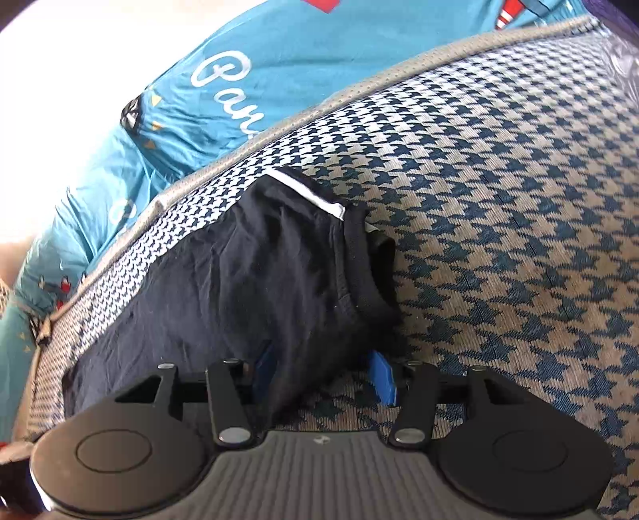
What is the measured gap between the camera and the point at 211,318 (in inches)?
8.87

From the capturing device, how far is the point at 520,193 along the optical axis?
0.545 ft

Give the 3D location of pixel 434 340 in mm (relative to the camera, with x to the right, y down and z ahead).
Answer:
(62, 34, 154)

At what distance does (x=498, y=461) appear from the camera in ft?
0.142

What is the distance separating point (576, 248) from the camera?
0.130 meters

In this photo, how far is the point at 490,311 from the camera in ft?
0.475

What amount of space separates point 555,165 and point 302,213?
0.200 metres

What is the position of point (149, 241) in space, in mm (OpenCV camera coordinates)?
(-261, -57, 400)

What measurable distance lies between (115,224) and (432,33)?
0.598m

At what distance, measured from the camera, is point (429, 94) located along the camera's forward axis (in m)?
0.259

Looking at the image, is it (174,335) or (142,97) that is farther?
(142,97)

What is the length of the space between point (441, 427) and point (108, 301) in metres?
0.481

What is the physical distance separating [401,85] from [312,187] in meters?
0.200

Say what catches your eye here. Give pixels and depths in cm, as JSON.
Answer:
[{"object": "white strip", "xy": [307, 192], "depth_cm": 22.9}, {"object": "ribbed collar", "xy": [359, 260], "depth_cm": 17.9}, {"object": "turquoise printed duvet", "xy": [260, 48], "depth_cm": 30.1}, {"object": "garment", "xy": [239, 272], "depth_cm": 23.0}]

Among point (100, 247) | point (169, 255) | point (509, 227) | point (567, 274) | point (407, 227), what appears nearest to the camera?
point (567, 274)

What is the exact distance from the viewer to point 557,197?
0.489 ft

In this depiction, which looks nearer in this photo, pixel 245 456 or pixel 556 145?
pixel 245 456

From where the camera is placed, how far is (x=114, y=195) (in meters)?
0.415
